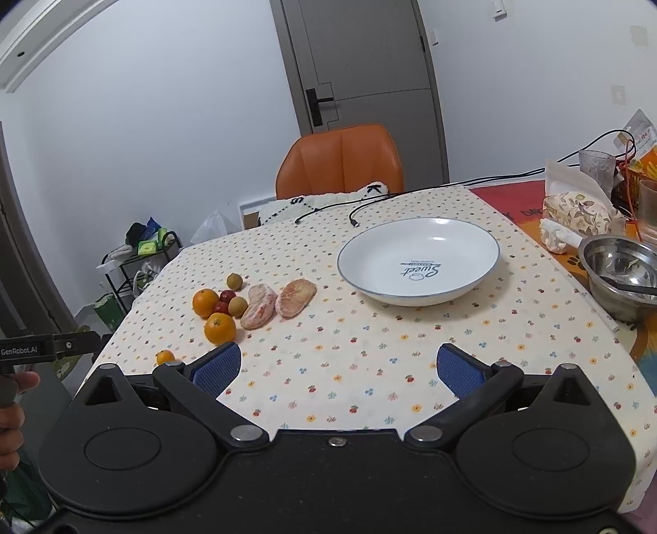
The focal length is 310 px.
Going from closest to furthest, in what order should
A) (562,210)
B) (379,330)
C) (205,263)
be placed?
(379,330) → (562,210) → (205,263)

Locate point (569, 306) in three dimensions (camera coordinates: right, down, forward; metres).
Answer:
(0.256, 0.038, 0.268)

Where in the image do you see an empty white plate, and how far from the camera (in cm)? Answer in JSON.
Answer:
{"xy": [419, 260], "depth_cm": 41.7}

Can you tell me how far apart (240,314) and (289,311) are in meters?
0.073

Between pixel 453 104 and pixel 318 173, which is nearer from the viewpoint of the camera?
pixel 318 173

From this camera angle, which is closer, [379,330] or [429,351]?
[429,351]

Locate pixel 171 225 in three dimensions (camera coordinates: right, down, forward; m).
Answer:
(-1.148, -0.324, 1.885)

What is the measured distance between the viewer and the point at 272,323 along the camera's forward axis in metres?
0.372

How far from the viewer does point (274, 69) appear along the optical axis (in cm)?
149.5

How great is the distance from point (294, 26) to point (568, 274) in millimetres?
1866

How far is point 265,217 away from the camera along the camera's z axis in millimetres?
1057

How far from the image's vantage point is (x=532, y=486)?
0.035 metres

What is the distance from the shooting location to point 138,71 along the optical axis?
53.28 inches

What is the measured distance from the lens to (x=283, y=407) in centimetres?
25.4

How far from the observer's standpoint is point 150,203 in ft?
5.881

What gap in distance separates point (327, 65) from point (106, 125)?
60.64 inches

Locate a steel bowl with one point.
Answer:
(622, 267)

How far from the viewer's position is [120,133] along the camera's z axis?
1.529 metres

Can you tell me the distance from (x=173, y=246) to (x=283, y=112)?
112.2cm
